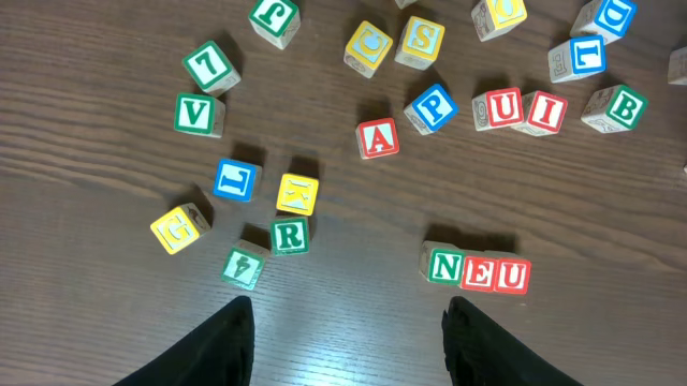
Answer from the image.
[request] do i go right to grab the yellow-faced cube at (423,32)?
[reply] Yes.
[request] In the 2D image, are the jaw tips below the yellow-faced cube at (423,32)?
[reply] Yes.
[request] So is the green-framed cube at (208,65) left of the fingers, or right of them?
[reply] left
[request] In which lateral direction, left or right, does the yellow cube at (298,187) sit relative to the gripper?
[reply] left
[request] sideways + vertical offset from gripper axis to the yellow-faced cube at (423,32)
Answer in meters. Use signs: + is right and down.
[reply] 0.064, -0.065
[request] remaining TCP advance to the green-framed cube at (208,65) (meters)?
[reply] 0.221
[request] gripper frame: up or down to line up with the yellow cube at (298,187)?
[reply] down
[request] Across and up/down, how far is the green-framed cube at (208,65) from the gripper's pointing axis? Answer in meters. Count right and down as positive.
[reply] -0.109, -0.042
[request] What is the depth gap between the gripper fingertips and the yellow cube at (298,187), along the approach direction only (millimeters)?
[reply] 189
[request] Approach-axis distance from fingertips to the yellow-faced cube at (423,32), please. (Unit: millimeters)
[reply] 242
